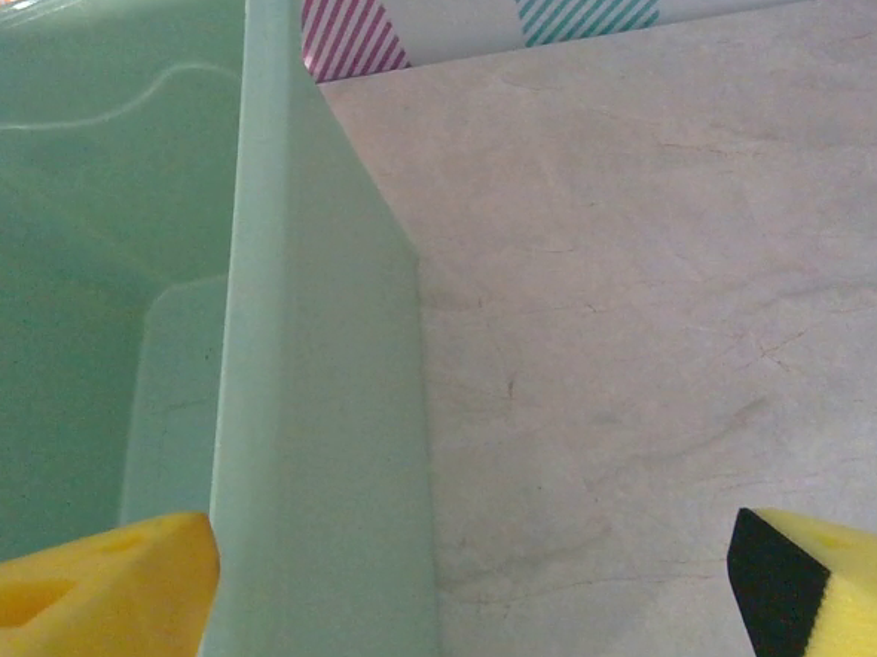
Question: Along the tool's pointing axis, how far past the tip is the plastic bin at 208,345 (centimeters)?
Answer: I'd say 26.5cm.

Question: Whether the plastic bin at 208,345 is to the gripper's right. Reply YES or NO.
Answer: NO

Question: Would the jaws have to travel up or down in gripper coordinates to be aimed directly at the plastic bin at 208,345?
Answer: Move the gripper down.

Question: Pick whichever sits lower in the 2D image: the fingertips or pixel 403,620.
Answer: In the 2D image, pixel 403,620 appears lower than the fingertips.

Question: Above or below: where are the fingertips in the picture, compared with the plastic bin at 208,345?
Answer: The fingertips appear below the plastic bin at 208,345 in the picture.

